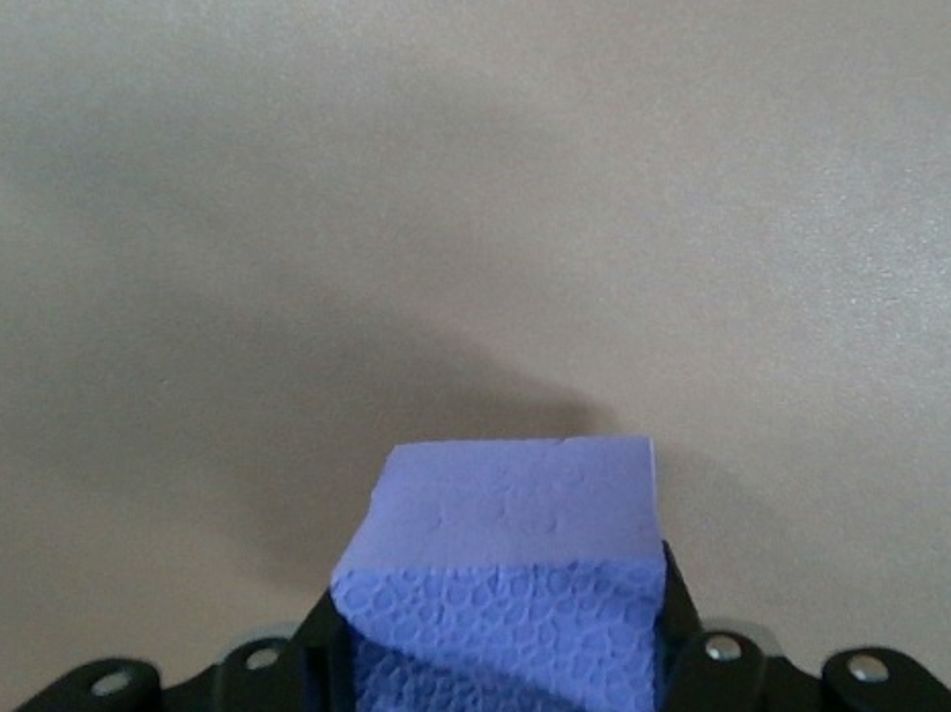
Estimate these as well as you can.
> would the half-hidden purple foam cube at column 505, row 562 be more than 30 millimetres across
yes
